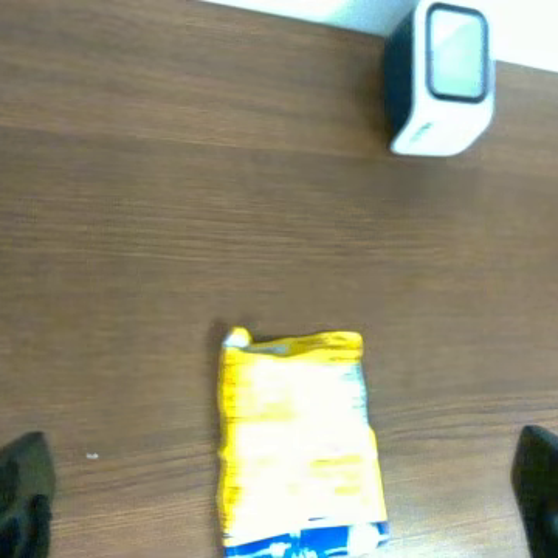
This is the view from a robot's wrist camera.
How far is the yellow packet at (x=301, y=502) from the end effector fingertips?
30.9 cm

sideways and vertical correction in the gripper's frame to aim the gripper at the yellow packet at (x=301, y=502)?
right: 1.2 cm and down: 24.2 cm

